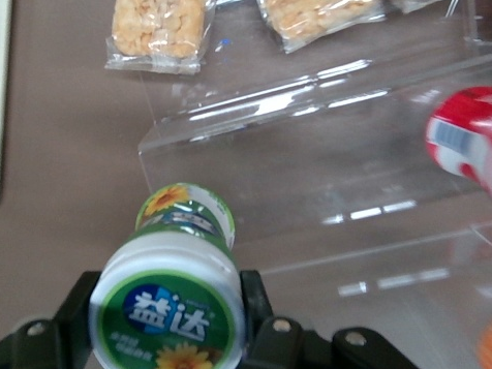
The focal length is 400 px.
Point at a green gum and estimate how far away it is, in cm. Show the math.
Position in the image: (171, 315)
Endpoints: (93, 289), (241, 289)
Size in the image = 241 - 93 = 148 px
Actual size: about 4.8 cm
Depth = focal length * actual size / size in the image = 400 * 4.8 / 148 = 13.0 cm
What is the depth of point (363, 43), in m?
0.299
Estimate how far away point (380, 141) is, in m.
0.317
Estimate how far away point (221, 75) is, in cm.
31.6
